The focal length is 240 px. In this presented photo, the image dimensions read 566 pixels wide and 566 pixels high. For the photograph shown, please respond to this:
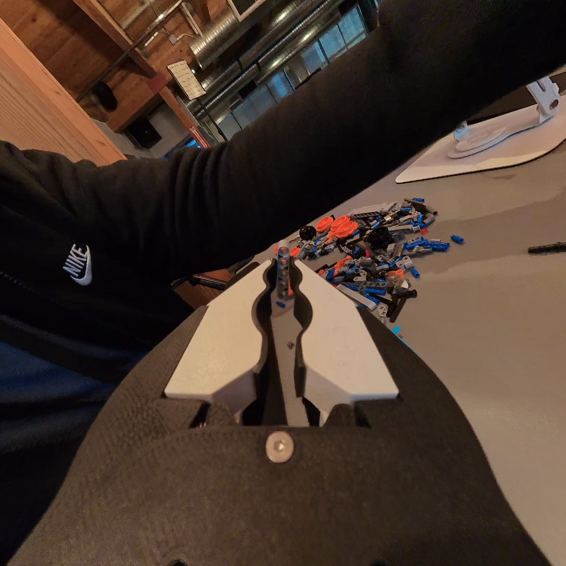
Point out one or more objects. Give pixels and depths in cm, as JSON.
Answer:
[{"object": "slim grey holed building beam", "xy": [283, 272], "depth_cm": 14.2}, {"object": "grey table", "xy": [474, 337], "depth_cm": 17.1}, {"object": "black sleeve", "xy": [275, 147], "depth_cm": 20.6}]

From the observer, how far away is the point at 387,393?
6.4 centimetres

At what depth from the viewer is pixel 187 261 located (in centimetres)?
29.0

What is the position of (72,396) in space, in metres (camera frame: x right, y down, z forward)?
(-0.192, 0.103, 0.216)

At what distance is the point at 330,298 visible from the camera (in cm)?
9.8

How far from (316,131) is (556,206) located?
22.4 centimetres

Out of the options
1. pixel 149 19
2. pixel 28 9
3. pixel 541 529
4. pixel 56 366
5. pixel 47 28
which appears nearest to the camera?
pixel 541 529

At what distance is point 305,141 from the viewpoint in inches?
7.61

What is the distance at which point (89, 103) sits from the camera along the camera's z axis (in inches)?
157.78

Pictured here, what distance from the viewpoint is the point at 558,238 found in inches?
7.42

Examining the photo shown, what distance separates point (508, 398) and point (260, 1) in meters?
5.330

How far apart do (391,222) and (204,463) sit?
1.220 feet

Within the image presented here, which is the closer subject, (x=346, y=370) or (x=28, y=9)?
(x=346, y=370)

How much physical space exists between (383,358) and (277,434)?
4.0cm

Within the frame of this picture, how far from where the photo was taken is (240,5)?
346.9cm

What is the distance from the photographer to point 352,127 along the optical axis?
7.06 inches

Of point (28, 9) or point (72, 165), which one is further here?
point (28, 9)

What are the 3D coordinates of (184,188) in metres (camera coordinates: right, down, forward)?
(-0.101, -0.098, 0.246)
